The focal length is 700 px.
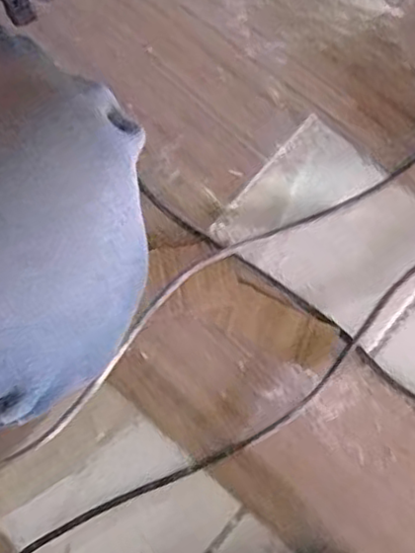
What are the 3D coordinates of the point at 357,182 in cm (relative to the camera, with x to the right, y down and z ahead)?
(13.6, -8.5, 63.7)

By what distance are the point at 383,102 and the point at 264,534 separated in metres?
0.398

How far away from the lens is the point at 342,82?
2.158 feet

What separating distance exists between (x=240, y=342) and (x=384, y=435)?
14.4 cm

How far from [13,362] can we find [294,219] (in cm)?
43.1

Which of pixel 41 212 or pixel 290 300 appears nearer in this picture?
pixel 41 212

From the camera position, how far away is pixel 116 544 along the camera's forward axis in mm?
565

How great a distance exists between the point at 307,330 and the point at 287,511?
151mm

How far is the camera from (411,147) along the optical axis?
0.639 metres

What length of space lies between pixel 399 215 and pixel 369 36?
0.178 m

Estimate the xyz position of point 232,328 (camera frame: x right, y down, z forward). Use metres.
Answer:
(0.022, 0.045, 0.606)

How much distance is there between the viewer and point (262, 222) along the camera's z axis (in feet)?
2.057

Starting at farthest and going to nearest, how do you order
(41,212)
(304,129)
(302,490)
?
(304,129)
(302,490)
(41,212)

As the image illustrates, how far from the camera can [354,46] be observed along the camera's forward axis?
0.664 metres

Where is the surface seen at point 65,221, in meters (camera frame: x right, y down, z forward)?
(-0.044, -0.017, 0.216)

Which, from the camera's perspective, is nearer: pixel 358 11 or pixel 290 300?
pixel 290 300

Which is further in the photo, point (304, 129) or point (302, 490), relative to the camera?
point (304, 129)

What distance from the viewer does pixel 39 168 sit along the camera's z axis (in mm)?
212

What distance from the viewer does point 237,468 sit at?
0.582 m

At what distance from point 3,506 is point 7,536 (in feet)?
0.080

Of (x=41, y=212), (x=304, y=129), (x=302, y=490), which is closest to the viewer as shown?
(x=41, y=212)

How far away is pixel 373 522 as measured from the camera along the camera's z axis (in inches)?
22.49

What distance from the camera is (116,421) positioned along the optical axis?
0.590 metres
